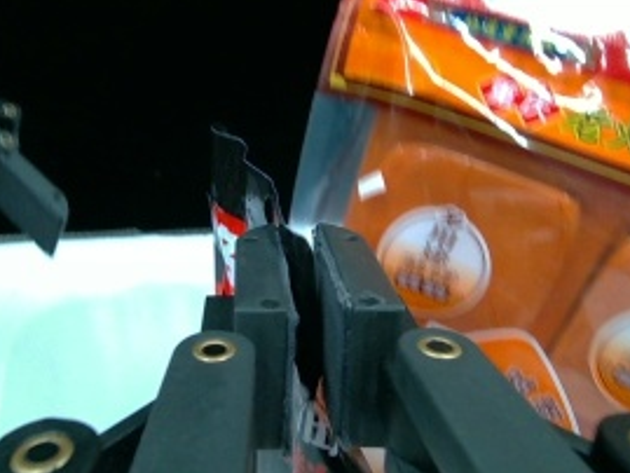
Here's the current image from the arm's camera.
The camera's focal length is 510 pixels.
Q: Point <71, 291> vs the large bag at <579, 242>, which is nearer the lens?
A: large bag at <579, 242>
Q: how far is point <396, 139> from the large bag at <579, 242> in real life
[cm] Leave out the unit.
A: 6
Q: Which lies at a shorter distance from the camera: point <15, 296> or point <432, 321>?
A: point <432, 321>
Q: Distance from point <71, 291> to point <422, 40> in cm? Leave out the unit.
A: 25
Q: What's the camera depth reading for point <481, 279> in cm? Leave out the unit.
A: 16
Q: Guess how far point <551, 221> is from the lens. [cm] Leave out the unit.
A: 15
